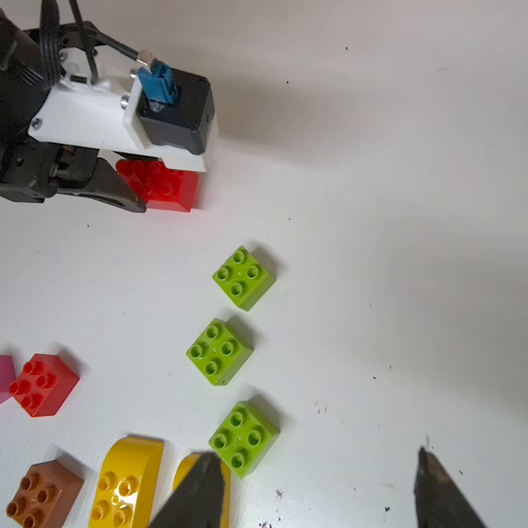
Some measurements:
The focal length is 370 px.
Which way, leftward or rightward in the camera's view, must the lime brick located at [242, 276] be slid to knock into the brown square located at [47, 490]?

leftward

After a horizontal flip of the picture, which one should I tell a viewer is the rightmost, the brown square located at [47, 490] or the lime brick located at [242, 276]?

the brown square

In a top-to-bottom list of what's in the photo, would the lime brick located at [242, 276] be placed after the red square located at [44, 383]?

no

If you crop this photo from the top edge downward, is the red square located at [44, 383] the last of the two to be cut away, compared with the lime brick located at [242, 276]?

yes

